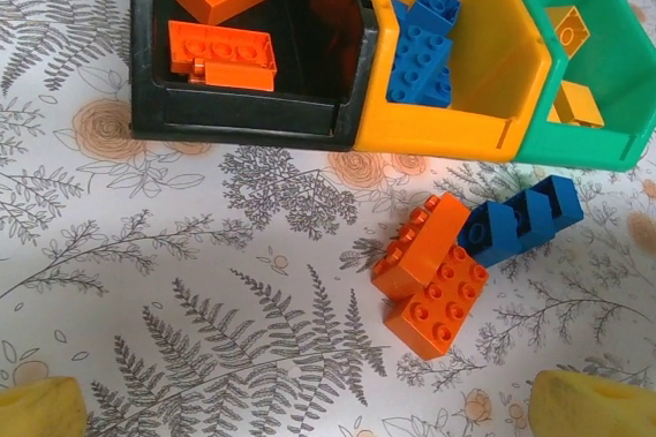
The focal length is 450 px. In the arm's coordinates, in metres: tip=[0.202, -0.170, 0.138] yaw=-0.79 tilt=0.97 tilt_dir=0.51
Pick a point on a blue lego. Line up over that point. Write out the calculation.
Blue lego: pixel (519, 218)
Spot straight below the gripper: (204, 427)
Gap right in the picture ≈ 0.188 m
Gap up in the picture ≈ 0.125 m
Picture right, in the arm's axes = (cos(yaw), sin(yaw)) = (cos(-0.79), sin(-0.79)) = (0.704, -0.710)
Picture up, in the arm's axes = (-sin(yaw), cos(yaw)) = (0.710, 0.704)
Move = gap right × picture right + gap up × picture up = 0.188 × (0.704, -0.710) + 0.125 × (0.710, 0.704) = (0.221, -0.045) m
New position = tip + move = (0.202, -0.170) + (0.221, -0.045) = (0.423, -0.215) m
Length of the move = √(0.221² + (-0.045)²) = 0.226 m
Lined up to begin with (within 0.02 m)? 0.226 ≥ 0.02, so no
